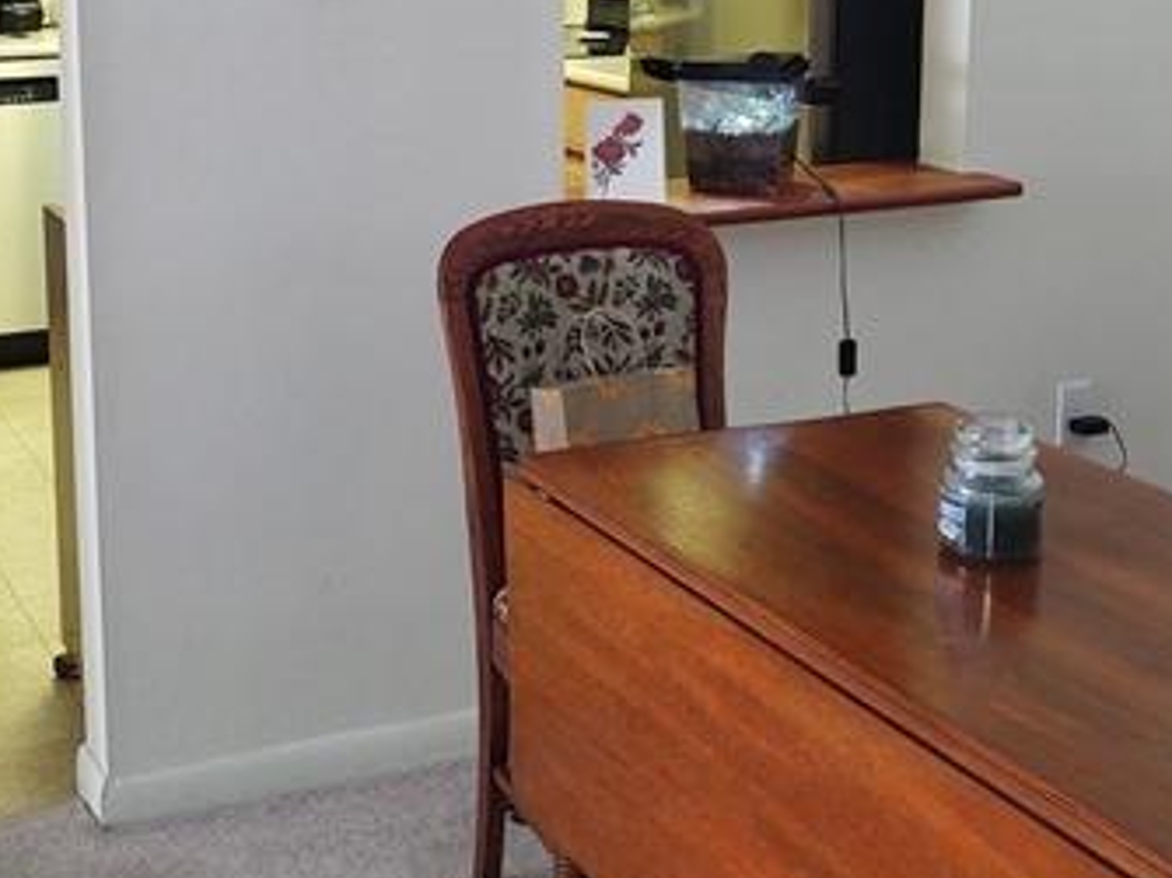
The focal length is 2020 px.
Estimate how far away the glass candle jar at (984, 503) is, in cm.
202.3
